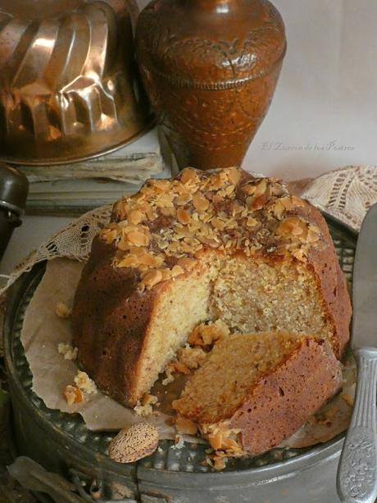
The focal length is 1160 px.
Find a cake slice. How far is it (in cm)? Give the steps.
Location: (260, 390)
Endpoints: (181, 416), (335, 358)
Size in the image = sqrt((335 - 181)**2 + (416 - 358)**2) = 165 px
Actual size ~ 9.9 cm
Distance from the camera = focal length * actual size / size in the image = 1160 * 9.9 / 165 = 69.6 cm
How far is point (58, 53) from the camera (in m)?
0.889
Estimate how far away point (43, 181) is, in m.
0.950
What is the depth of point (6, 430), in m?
0.790
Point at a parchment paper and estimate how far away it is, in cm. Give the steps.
Location: (105, 406)
Endpoints: (21, 332), (329, 438)
Size in the image = sqrt((329 - 21)**2 + (438 - 332)**2) = 326 px
Actual size ~ 20.8 cm
Distance from the camera = focal length * actual size / size in the image = 1160 * 20.8 / 326 = 74.0 cm
